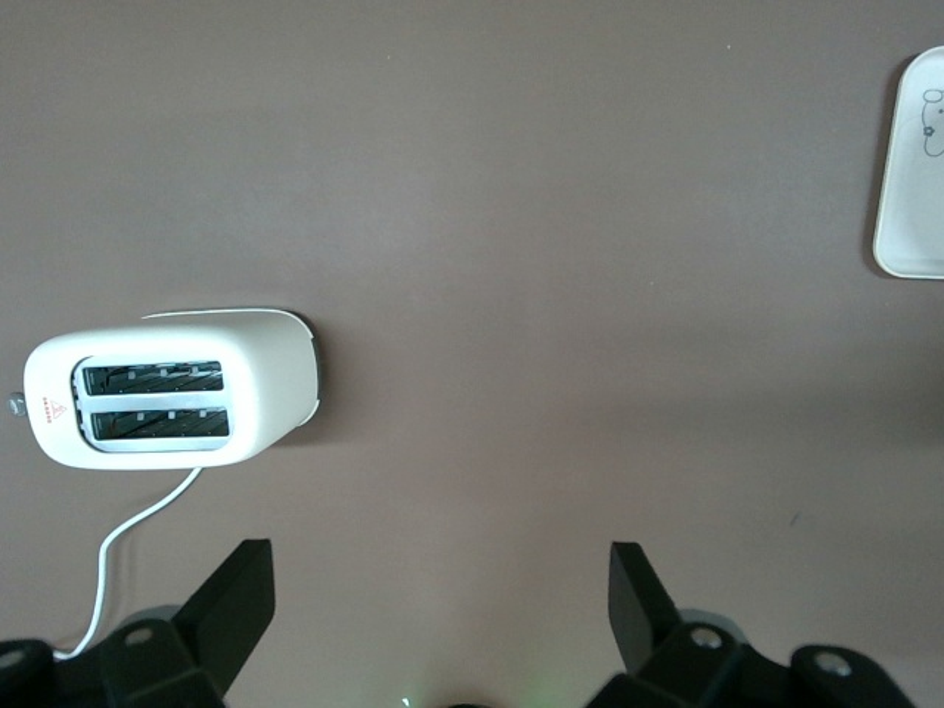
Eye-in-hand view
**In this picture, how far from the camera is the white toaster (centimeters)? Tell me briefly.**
Maybe 52.9 centimetres.

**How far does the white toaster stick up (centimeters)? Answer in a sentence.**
It stands 15.5 centimetres high.

